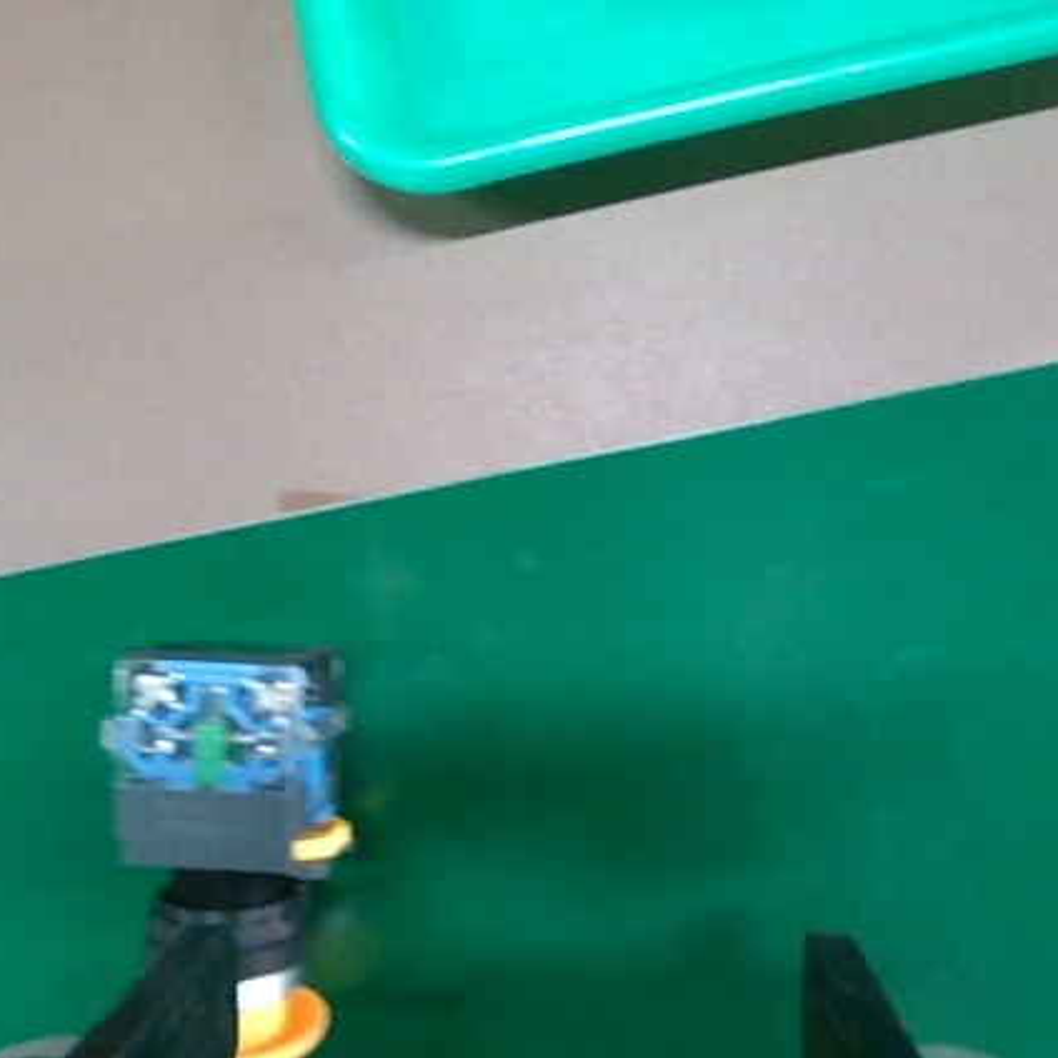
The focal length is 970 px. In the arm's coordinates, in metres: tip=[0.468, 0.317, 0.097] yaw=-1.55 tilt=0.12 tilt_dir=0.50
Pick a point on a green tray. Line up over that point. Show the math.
Green tray: at (438, 93)
Going straight down, the gripper lands at: (546, 897)
Error right in the image ~ -0.032 m
Error up in the image ~ 0.199 m
Image right, in the arm's axes = (cos(yaw), sin(yaw)) = (cos(-1.55), sin(-1.55)) = (0.021, -1.000)
Image up, in the arm's axes = (-sin(yaw), cos(yaw)) = (1.000, 0.021)
Move = error right * image right + error up * image up = -0.032 * (0.021, -1.000) + 0.199 * (1.000, 0.021) = (0.198, 0.036) m
Goal = tip + move = (0.468, 0.317) + (0.198, 0.036) = (0.666, 0.353) m
Distance to move = sqrt(0.198**2 + 0.036**2) = 0.201 m
Lined up before the move (within 0.02 m)? 0.201 >= 0.02, so no
